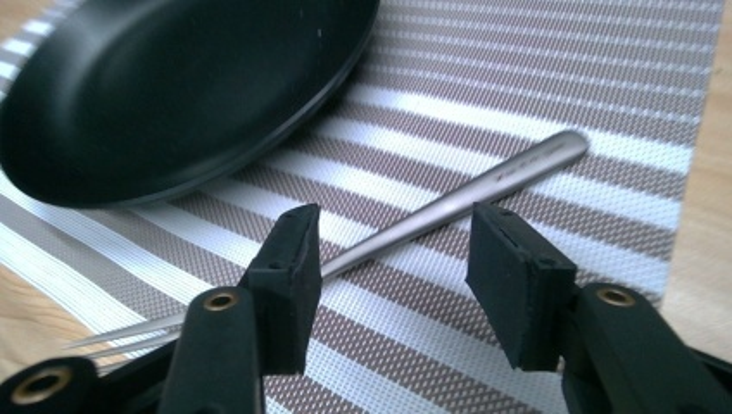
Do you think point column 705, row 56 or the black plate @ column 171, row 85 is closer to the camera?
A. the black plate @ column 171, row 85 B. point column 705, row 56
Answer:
B
